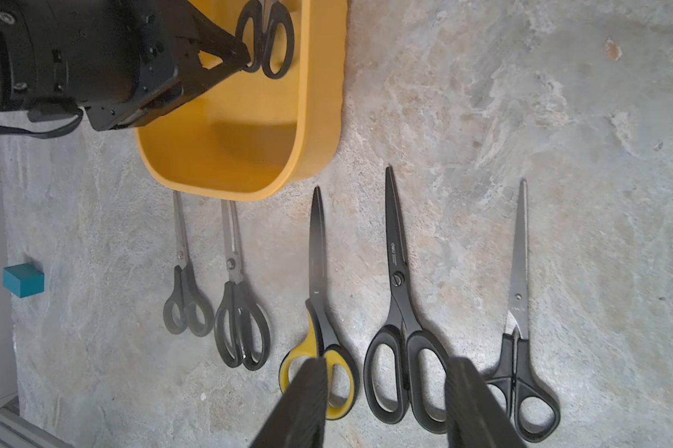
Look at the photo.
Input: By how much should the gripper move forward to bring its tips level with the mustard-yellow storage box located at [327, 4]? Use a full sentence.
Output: The along-axis distance from the fingertips to the mustard-yellow storage box located at [327, 4] works out to 18.4 centimetres.
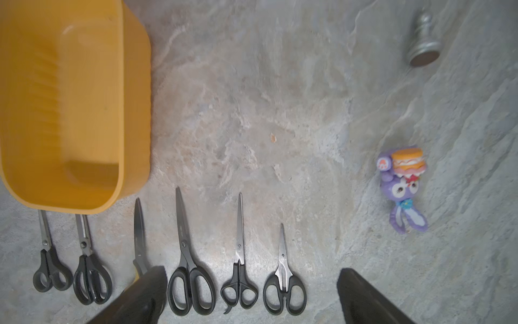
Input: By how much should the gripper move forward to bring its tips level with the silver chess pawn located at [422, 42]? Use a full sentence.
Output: The along-axis distance from the fingertips to the silver chess pawn located at [422, 42] works out to 16.5 centimetres.
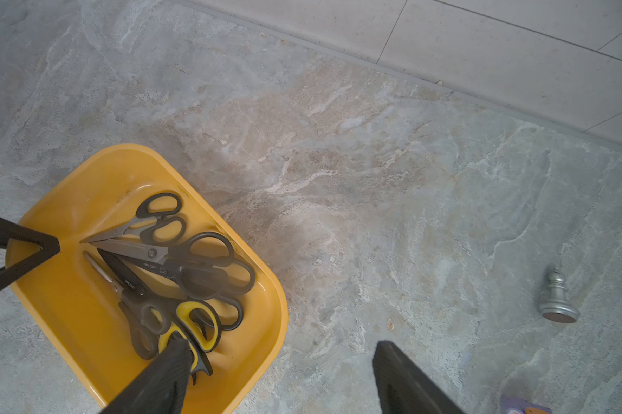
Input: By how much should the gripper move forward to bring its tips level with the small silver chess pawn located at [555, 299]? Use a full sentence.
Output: The along-axis distance from the fingertips to the small silver chess pawn located at [555, 299] works out to 13.5 centimetres.
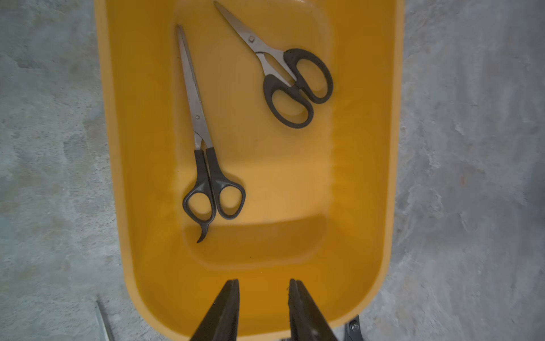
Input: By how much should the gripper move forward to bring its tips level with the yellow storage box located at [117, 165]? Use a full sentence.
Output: The along-axis distance from the fingertips to the yellow storage box located at [117, 165] works out to 2.8 centimetres.
